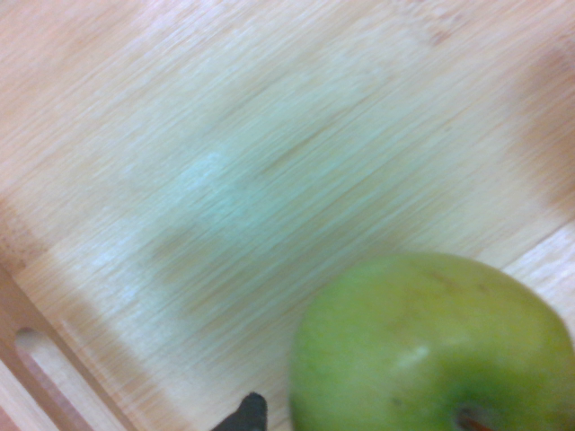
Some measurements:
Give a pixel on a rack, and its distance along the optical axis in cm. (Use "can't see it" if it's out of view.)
can't see it
How far does the tray at pixel [207, 180] lie from the point of view of this shot? Give it in cm. Roughly is fine. Tell me briefly. (Use "can't see it" if it's out of view.)
17 centimetres or so.
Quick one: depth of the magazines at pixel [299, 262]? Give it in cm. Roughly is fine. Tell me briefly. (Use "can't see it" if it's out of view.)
can't see it
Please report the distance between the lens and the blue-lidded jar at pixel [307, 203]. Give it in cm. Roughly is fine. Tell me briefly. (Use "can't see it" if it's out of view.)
can't see it
